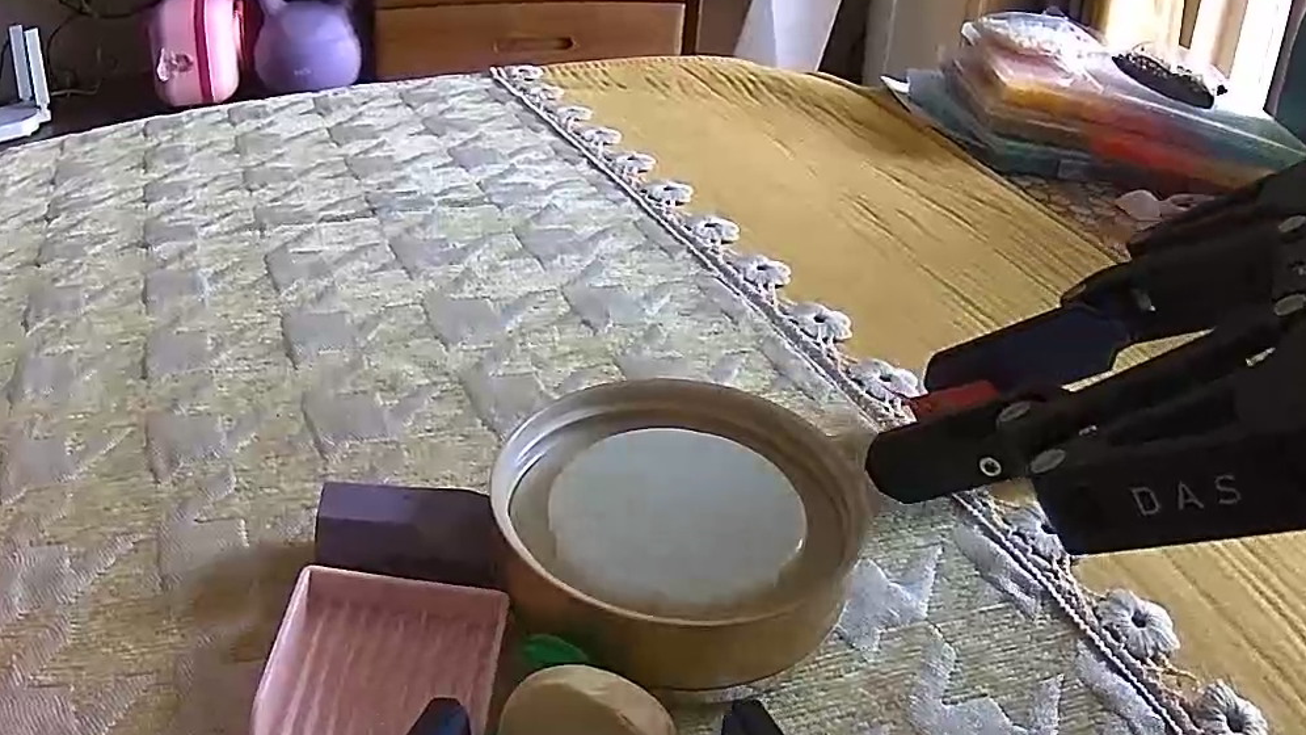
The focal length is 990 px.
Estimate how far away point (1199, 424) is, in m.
0.144
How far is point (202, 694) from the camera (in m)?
0.180
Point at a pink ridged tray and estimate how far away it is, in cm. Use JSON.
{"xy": [384, 664], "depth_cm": 17.9}
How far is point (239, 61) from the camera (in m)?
1.402
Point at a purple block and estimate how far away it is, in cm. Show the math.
Location: (403, 529)
Edge pixels: (408, 577), (416, 487)
Apparent span = sqrt((416 - 408)**2 + (577 - 487)**2) = 90 px
Real span ~ 1.9 cm
Distance from the camera = focal length * real span / apparent span = 990 * 1.9 / 90 = 20.9 cm
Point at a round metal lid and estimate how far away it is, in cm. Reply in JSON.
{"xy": [677, 544], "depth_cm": 19.1}
